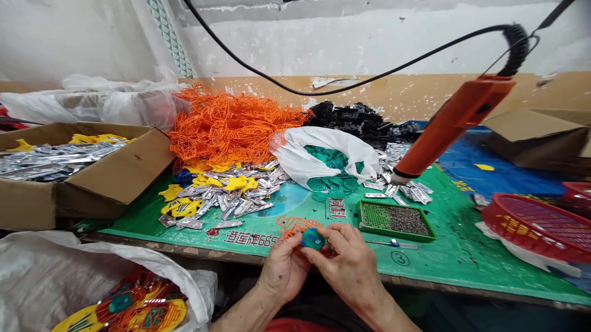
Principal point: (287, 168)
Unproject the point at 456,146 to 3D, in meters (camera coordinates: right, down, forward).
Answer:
(0.768, -0.133, 0.667)

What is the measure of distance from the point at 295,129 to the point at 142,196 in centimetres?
57.9

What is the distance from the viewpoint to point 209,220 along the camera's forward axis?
0.359 meters

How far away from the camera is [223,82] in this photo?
2.547 feet

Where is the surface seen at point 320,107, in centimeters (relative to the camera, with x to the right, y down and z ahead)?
(15.9, -40.3, 73.6)

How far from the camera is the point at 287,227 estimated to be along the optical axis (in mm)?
266

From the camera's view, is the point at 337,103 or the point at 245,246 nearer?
the point at 245,246

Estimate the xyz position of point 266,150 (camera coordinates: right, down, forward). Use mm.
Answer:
(-82, -89, 540)

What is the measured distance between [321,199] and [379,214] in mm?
143

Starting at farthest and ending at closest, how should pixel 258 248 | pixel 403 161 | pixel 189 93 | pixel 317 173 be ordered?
pixel 189 93 → pixel 317 173 → pixel 258 248 → pixel 403 161

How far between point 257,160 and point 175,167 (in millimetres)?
280

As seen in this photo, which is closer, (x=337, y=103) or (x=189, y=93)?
(x=189, y=93)

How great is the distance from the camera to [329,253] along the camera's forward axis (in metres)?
0.238

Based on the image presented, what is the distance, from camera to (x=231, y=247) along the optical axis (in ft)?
0.991

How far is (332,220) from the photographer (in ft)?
1.155

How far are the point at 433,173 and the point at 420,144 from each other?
403 mm

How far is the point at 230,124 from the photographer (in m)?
0.574

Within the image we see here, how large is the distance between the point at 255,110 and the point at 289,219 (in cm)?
57.2

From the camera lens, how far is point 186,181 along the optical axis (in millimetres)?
474

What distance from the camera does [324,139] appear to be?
1.710ft

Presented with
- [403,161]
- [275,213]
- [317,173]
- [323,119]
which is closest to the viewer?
[403,161]

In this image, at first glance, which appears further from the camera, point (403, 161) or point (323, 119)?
point (323, 119)

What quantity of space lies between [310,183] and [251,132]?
308 mm
